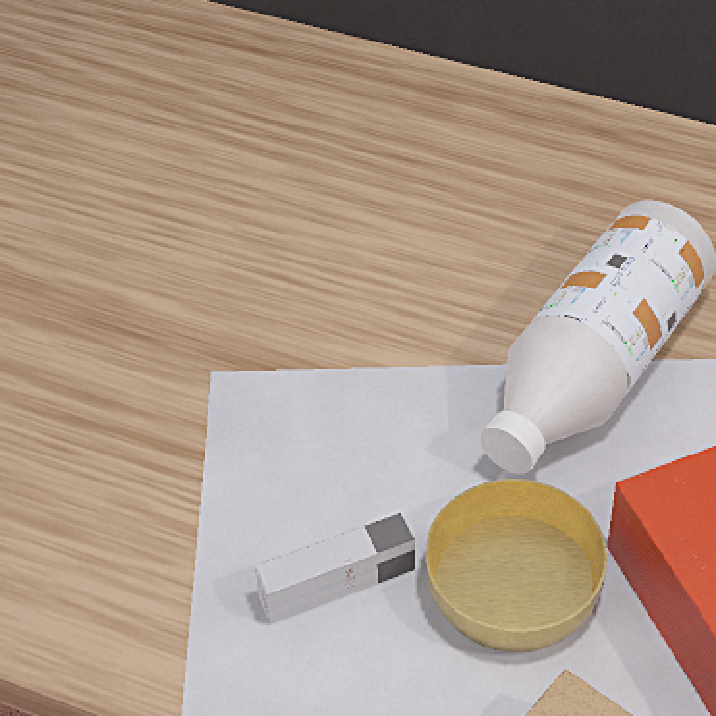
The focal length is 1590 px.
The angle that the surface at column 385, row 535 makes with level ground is 1 degree.
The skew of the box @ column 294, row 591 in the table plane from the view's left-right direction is 22 degrees.
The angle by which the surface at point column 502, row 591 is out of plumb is 90 degrees.
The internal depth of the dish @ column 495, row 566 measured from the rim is 2 centimetres.
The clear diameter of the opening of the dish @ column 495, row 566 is 8 centimetres.
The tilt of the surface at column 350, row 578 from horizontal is 90 degrees.
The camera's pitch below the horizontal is 48 degrees.
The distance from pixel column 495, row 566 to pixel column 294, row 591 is 10 centimetres.
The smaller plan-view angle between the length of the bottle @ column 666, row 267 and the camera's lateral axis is 55 degrees.
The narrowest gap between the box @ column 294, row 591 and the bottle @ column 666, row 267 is 6 centimetres.
